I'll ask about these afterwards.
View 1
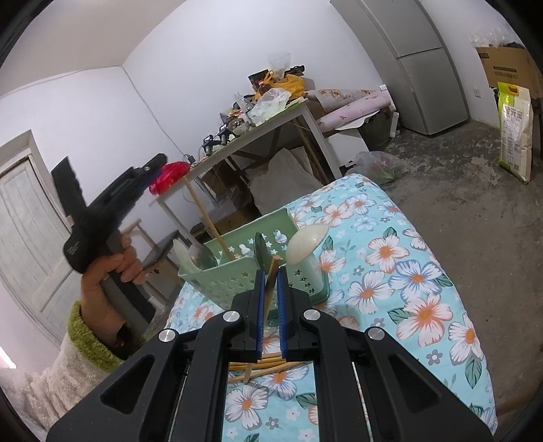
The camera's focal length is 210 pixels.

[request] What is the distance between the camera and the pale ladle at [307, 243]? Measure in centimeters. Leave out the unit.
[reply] 19
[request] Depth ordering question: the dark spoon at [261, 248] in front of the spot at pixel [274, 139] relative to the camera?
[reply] Yes
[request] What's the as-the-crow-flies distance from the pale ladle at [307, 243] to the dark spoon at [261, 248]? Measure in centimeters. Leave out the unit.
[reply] 6
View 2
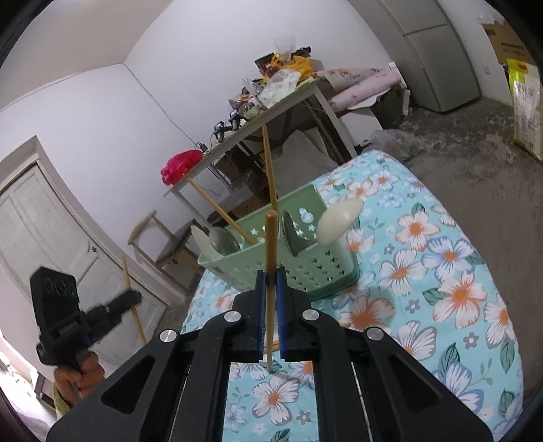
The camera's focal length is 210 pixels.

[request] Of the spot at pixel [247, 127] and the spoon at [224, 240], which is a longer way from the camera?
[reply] spot at pixel [247, 127]
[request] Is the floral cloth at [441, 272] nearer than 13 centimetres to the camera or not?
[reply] No
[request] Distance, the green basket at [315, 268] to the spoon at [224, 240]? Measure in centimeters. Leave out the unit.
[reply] 12
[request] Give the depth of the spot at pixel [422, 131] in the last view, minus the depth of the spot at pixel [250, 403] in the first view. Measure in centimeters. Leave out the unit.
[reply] 100
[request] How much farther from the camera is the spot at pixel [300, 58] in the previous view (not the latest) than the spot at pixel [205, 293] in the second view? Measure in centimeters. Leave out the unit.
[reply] 114
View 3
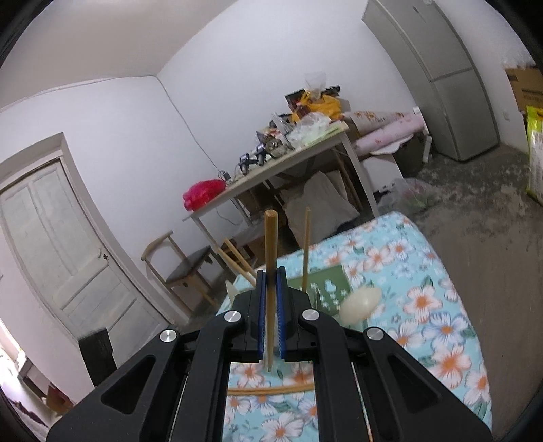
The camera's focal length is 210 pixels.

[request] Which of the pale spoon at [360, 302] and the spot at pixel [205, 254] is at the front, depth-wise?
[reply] pale spoon at [360, 302]
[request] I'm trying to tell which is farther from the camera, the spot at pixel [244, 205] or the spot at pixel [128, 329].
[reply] spot at pixel [244, 205]
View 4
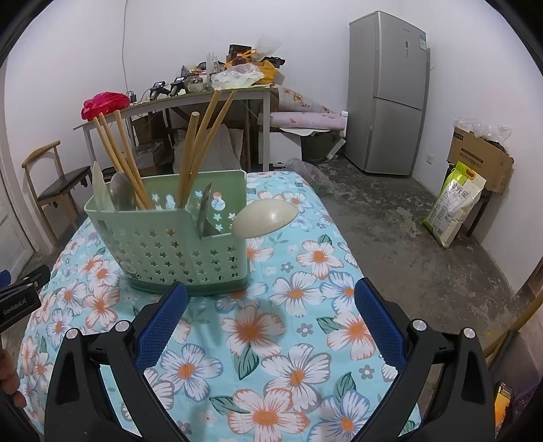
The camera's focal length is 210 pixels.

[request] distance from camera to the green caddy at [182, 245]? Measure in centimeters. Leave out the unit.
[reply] 20
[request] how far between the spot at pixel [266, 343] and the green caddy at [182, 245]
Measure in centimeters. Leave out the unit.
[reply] 14
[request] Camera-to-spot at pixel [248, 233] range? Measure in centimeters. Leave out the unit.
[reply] 16
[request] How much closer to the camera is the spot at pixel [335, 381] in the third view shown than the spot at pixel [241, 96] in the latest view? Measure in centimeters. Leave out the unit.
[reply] 77
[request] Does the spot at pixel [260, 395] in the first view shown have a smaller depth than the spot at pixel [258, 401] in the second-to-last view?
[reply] Yes
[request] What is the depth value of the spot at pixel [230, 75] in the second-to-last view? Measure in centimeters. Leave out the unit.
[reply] 197
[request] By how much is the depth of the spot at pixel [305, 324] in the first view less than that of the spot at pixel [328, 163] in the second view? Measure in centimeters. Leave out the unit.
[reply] 145
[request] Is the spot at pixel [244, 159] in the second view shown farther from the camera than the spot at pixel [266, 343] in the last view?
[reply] Yes
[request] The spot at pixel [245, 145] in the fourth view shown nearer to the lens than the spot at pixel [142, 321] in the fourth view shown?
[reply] No
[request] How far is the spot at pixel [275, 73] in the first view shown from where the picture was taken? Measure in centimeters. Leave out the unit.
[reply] 152
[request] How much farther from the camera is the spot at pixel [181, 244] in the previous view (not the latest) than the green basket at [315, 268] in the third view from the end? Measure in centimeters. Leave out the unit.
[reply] 160
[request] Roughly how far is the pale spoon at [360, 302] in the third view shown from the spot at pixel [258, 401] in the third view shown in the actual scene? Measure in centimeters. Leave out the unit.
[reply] 25
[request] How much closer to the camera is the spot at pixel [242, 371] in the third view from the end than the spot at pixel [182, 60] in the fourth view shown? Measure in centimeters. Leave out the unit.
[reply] 128
